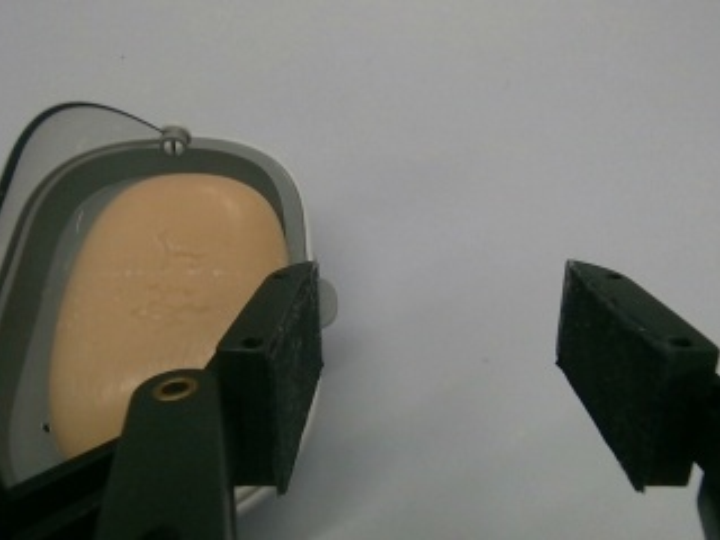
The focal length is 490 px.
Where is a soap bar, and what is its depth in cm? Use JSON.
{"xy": [185, 241], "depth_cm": 15.1}
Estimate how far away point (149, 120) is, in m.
0.24
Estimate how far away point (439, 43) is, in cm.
28.9
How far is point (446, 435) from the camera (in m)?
0.17
